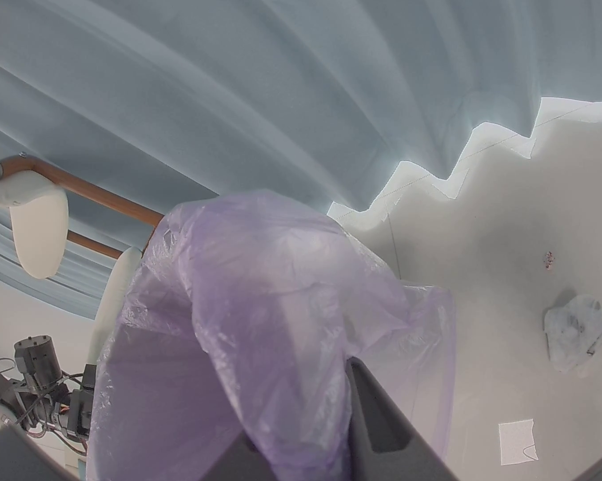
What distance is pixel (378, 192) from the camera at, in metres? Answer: Maybe 0.522 metres.
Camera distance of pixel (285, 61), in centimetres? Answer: The camera is 31.5 centimetres from pixel (285, 61).
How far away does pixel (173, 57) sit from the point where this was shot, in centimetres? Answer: Somewhere near 25.8 centimetres.
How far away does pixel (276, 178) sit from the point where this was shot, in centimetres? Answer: Close to 53.0 centimetres.
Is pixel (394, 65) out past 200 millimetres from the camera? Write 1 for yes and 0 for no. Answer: 1
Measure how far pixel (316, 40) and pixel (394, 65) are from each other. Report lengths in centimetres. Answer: They're about 13.0 centimetres apart.
